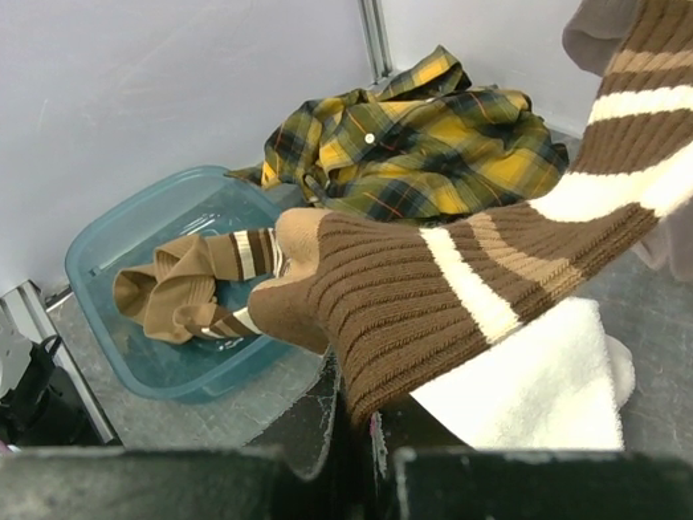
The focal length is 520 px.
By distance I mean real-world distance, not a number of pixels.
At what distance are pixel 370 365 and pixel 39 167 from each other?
31.21 inches

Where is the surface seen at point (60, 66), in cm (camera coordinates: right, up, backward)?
(-37.8, 25.5, -70.4)

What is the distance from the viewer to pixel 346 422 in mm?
92

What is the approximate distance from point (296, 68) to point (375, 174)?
1.176 feet

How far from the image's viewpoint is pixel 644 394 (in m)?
0.466

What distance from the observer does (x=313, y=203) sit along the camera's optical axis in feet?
2.273

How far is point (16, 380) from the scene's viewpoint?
0.482 metres

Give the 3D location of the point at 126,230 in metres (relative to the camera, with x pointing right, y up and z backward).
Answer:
(-0.310, 0.042, -0.742)

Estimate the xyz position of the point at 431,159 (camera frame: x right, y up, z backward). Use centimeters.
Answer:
(10.8, 12.7, -66.1)

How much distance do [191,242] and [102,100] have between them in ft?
0.866

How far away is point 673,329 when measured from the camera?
50.2 centimetres

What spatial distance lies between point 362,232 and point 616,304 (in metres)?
0.500

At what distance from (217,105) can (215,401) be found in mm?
509

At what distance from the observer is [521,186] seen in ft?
2.137

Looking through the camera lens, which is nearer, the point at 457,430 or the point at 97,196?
the point at 457,430

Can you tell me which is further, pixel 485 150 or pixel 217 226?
pixel 217 226

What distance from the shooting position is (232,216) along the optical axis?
75.1 centimetres

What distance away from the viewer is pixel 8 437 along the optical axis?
49.3 cm

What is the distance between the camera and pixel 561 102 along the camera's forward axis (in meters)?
0.762

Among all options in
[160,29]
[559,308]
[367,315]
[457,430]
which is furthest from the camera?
[160,29]

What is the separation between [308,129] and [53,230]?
0.412m

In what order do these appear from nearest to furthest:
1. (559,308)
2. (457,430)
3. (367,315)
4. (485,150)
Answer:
(367,315)
(457,430)
(559,308)
(485,150)

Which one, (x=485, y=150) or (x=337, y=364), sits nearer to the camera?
(x=337, y=364)
